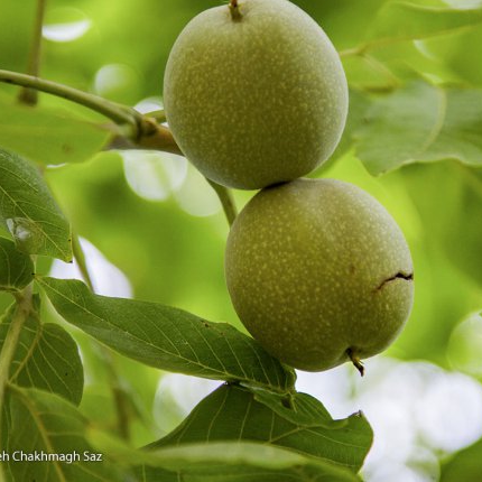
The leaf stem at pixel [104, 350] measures 3 mm across.
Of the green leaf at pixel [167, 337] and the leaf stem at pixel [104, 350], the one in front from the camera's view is the green leaf.
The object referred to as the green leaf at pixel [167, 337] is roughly 63 mm long.
